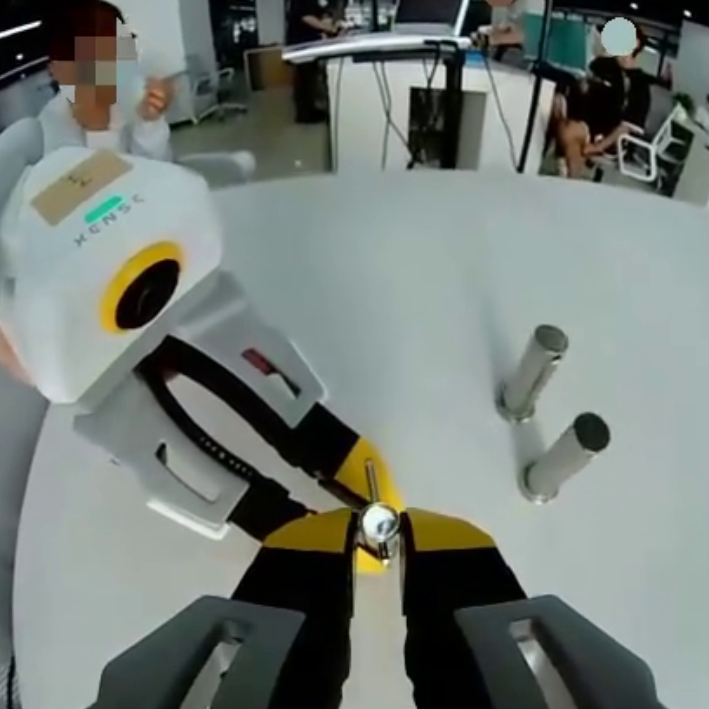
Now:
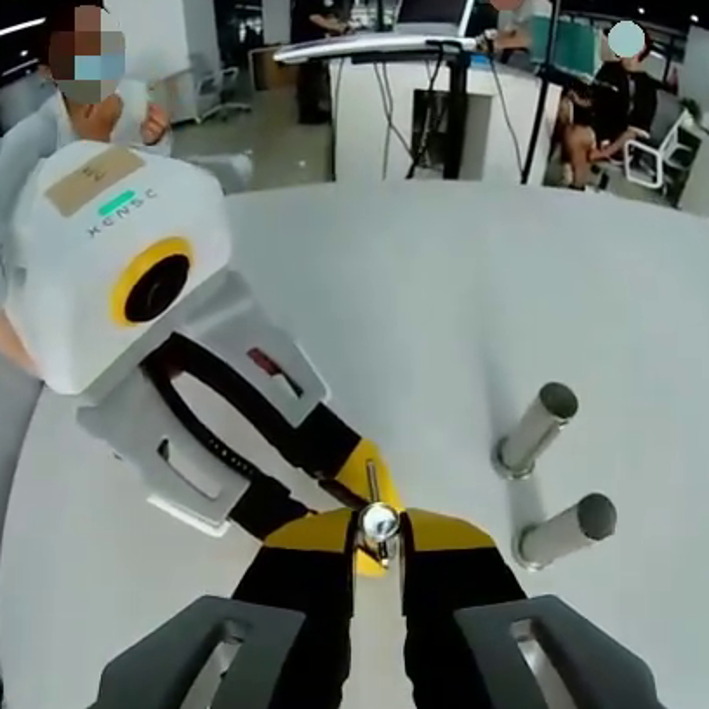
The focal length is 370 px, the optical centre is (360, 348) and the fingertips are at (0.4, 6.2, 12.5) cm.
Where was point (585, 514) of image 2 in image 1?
[581, 429]
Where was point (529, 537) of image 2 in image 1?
[532, 471]
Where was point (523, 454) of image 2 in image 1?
[523, 396]
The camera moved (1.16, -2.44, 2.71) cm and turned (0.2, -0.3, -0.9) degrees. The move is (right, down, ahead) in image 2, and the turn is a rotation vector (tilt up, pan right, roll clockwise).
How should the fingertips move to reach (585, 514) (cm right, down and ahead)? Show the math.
In image 1: (581, 429)
Lens distortion: too large to triangulate
Estimated depth: about 10.9 cm
Right of the camera: about 8.4 cm
Down from the camera: about 6.2 cm
From the fingertips = (right, down, depth) - fingertips = (8.4, 6.2, 10.9) - (0.4, 6.2, 12.5) = (8.0, 0.0, -1.6) cm
Would closing now pinch that exact spot? no
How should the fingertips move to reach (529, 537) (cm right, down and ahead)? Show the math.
In image 1: (532, 471)
Lens distortion: too large to triangulate
Estimated depth: about 14.8 cm
Right of the camera: about 8.1 cm
Down from the camera: about 9.1 cm
From the fingertips = (right, down, depth) - fingertips = (8.1, 9.1, 14.8) - (0.4, 6.2, 12.5) = (7.7, 2.9, 2.3) cm
Would closing now pinch that exact spot? no
